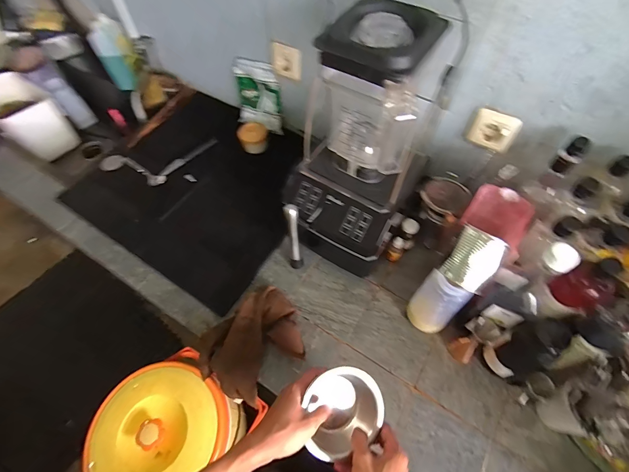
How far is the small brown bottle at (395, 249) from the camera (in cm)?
70.7
